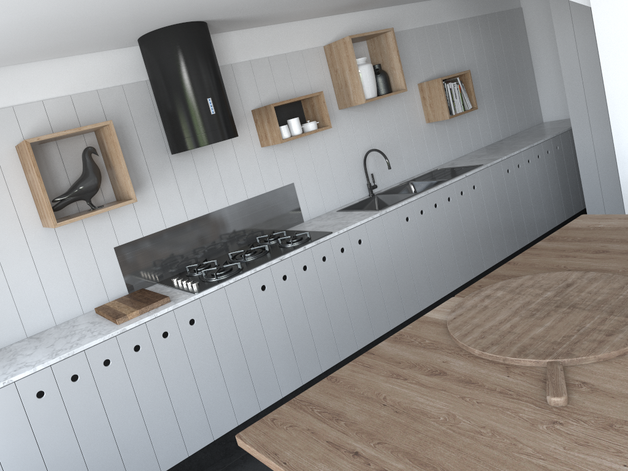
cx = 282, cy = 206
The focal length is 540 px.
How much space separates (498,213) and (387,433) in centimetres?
338

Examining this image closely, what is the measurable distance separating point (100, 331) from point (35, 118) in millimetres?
1205

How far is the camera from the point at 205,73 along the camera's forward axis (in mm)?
3035

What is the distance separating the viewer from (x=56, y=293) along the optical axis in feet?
9.74

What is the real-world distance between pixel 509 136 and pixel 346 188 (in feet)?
7.13

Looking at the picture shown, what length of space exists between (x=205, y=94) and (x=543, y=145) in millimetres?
3130

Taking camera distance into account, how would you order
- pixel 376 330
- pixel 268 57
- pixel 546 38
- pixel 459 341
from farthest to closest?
pixel 546 38 → pixel 268 57 → pixel 376 330 → pixel 459 341

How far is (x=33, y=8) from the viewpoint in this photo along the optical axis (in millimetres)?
2046

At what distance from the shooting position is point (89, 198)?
2912 millimetres

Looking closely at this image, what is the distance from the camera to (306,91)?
3951 millimetres

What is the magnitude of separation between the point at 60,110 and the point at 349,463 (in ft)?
8.27

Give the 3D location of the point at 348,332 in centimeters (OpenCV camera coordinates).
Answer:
(42, 79, 340)

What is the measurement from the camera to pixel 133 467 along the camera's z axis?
2620mm

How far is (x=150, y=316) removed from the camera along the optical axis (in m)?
2.68

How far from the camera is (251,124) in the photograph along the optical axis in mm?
3684

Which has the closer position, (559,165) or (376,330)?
(376,330)

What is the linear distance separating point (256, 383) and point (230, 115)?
1535mm

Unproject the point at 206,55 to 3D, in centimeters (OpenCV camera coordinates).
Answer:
(-43, -85, 305)

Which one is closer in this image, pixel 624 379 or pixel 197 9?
pixel 624 379

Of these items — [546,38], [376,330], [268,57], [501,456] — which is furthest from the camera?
[546,38]

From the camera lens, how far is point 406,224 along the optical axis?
3.70 m

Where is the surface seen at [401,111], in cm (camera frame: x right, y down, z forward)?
(98, -78, 450)

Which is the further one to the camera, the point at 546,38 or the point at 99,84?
the point at 546,38
